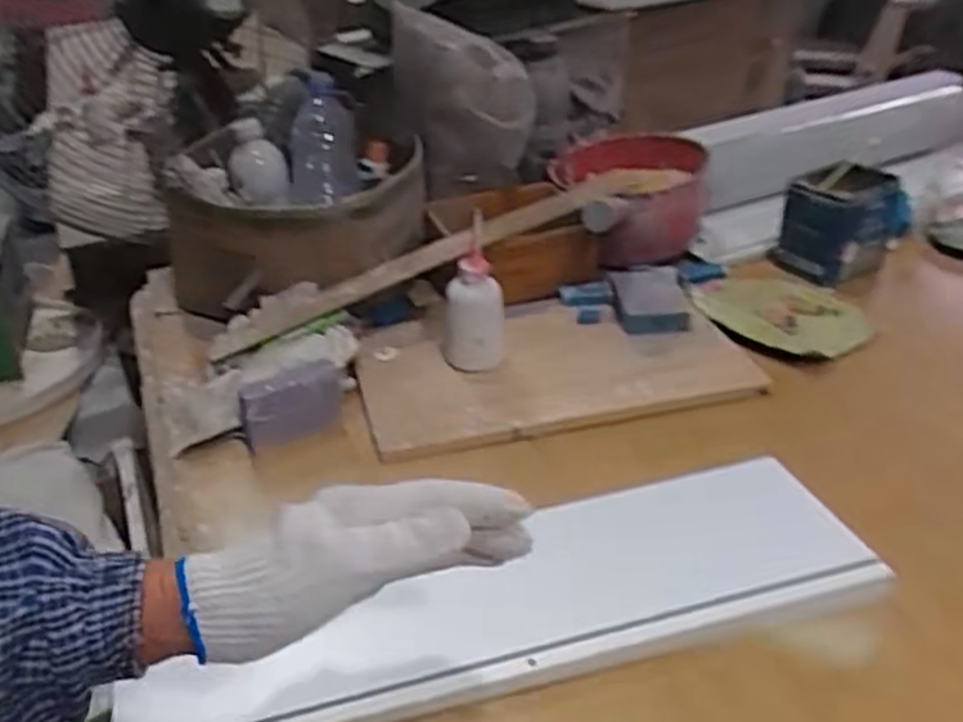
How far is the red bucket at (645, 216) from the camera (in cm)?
111.4
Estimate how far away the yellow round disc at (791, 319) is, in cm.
94.3
